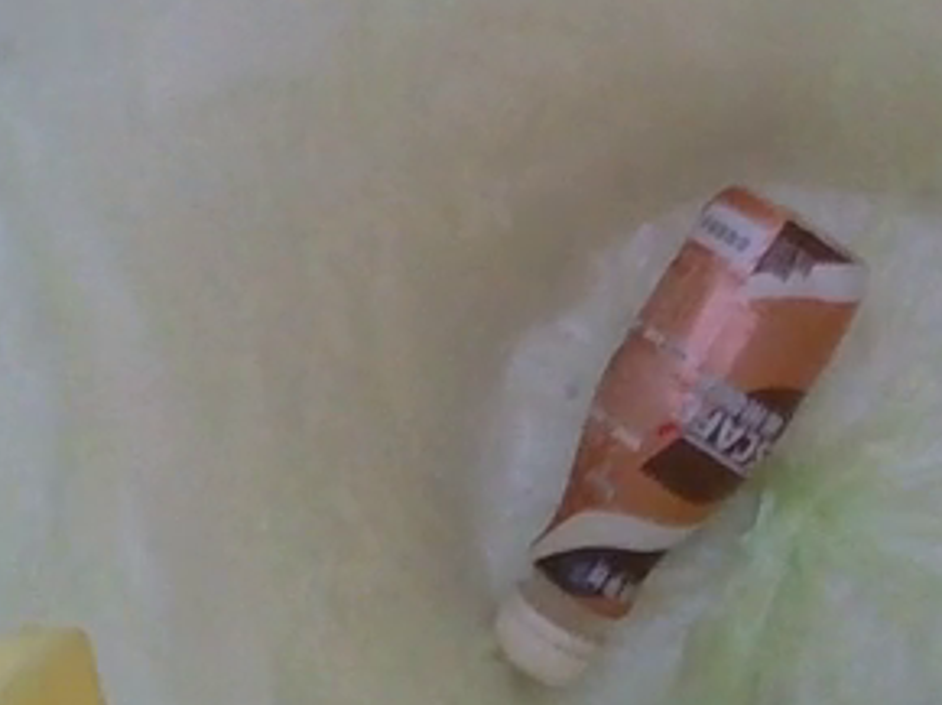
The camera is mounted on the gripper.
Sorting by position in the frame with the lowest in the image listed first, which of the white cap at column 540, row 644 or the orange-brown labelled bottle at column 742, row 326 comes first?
the white cap
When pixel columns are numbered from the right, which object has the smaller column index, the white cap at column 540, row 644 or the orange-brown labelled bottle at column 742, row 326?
the orange-brown labelled bottle
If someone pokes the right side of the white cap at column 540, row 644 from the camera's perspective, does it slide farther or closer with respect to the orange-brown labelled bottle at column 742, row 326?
farther
